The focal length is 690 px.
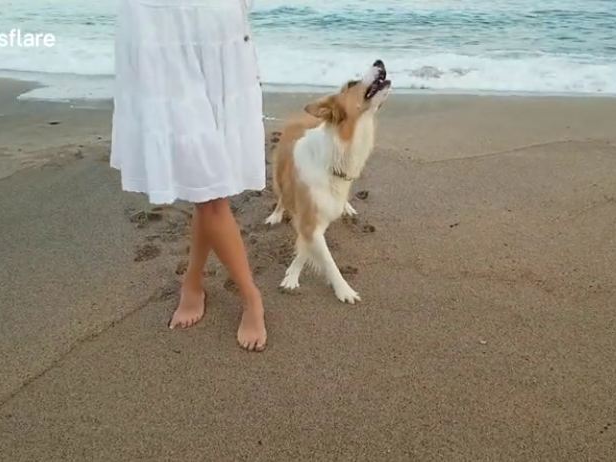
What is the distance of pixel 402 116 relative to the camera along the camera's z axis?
5.93 metres

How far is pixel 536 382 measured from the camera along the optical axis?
2459mm

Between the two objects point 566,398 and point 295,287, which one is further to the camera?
point 295,287

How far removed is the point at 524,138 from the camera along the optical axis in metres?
5.15

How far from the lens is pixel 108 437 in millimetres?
2294

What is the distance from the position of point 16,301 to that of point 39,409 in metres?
0.83

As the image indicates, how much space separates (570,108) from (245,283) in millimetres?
4292

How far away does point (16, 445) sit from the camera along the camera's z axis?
2.28 meters

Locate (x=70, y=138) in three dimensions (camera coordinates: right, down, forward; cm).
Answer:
(-179, -70, 531)

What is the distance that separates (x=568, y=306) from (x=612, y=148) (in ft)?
7.47

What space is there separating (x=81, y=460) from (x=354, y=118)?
5.64 feet

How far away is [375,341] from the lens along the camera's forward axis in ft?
9.13

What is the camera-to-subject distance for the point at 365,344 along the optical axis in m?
2.77

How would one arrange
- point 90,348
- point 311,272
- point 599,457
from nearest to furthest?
point 599,457, point 90,348, point 311,272

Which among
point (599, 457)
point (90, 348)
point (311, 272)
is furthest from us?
point (311, 272)

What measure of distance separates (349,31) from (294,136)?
23.2 ft

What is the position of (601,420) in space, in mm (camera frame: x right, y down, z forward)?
(976, 631, 2246)

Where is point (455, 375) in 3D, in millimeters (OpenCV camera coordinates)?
(547, 536, 2533)

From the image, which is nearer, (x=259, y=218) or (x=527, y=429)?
(x=527, y=429)

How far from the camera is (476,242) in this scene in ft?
11.6

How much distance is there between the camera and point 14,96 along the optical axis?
22.3 feet

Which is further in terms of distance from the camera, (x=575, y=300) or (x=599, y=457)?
(x=575, y=300)

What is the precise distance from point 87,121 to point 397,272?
356 cm
